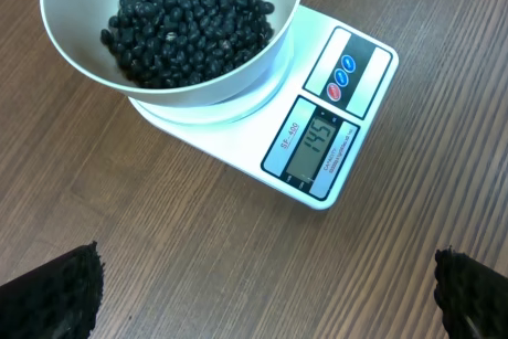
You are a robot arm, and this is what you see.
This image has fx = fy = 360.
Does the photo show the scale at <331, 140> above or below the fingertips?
Above.

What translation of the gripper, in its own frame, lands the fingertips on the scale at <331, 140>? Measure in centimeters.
4.3 cm to the right, 5.1 cm down, 18.2 cm forward.

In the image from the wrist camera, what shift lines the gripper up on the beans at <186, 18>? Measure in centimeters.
6.8 cm to the left, 3.7 cm up.

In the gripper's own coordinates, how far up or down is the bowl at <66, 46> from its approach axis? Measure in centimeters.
2.8 cm up.

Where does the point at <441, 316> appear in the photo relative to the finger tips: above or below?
Below.

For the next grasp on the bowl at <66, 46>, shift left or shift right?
Left.

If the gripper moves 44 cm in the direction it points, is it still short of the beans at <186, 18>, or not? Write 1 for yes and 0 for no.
0

